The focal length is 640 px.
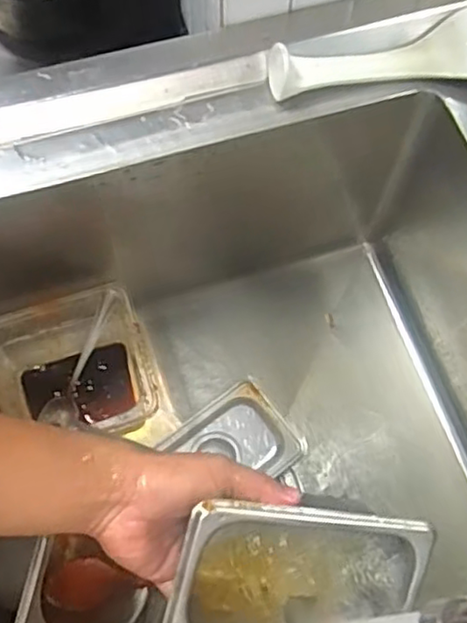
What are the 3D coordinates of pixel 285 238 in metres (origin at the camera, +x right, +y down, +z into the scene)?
(0.064, -0.089, 0.781)

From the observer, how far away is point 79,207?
21.77 inches

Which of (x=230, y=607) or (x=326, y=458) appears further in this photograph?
(x=326, y=458)

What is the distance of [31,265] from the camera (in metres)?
0.638

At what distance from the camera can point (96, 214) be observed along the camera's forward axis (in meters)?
0.577

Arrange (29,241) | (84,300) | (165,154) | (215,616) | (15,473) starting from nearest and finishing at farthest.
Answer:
(15,473) < (215,616) < (165,154) < (29,241) < (84,300)

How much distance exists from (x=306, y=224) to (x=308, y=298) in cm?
10.5

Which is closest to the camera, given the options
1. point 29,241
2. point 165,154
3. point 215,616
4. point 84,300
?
point 215,616

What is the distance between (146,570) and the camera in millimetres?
460

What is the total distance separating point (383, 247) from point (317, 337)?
14.2cm

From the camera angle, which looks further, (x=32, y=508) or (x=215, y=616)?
(x=215, y=616)

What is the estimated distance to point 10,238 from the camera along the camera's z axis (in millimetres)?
570

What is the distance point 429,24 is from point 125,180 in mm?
305

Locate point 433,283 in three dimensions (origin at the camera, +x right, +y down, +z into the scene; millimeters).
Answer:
(241, -33, 764)

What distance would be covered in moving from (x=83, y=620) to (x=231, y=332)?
34.3 centimetres

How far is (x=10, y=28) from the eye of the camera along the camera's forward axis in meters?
1.371

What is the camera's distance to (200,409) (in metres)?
0.751

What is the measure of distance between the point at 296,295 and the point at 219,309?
10.3 centimetres

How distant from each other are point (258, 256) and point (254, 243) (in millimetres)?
20

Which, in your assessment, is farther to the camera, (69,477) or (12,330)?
(12,330)

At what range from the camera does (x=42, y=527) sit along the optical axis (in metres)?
0.403

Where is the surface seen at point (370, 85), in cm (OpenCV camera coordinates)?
(11.8, -19.5, 53.9)

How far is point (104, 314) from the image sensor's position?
70.5cm
